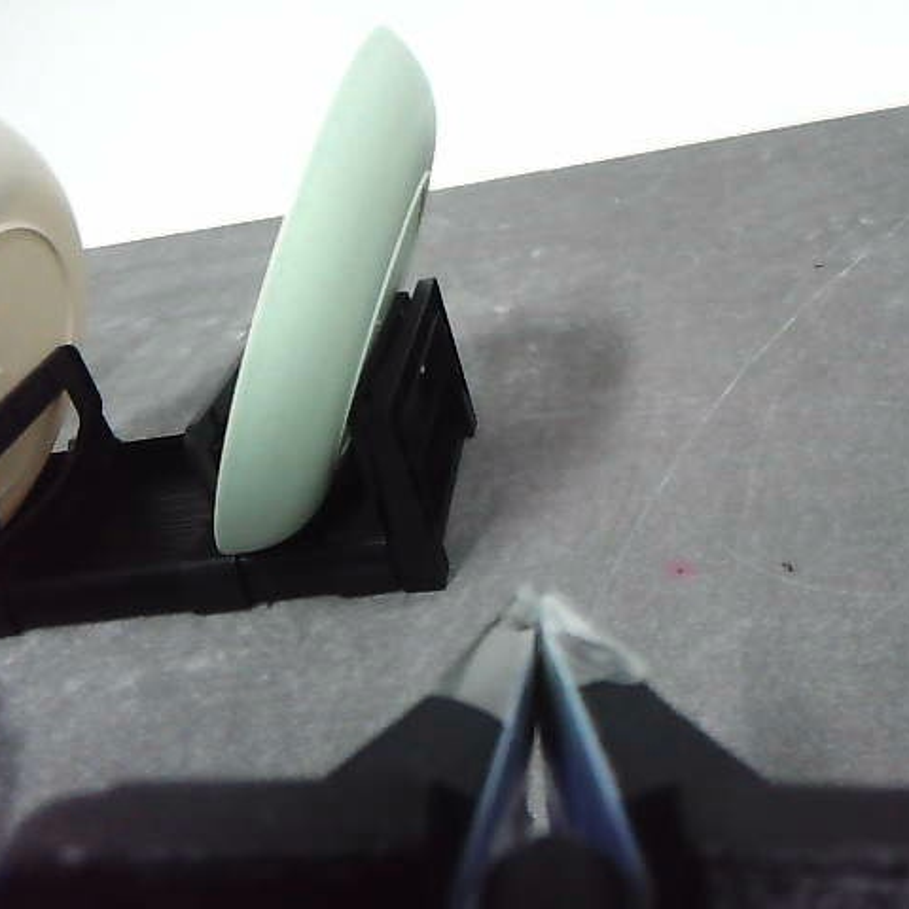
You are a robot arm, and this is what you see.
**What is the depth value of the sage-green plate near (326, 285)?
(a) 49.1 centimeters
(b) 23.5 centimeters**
b

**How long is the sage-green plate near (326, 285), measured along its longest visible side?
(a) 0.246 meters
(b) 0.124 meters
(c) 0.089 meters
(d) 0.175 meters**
d

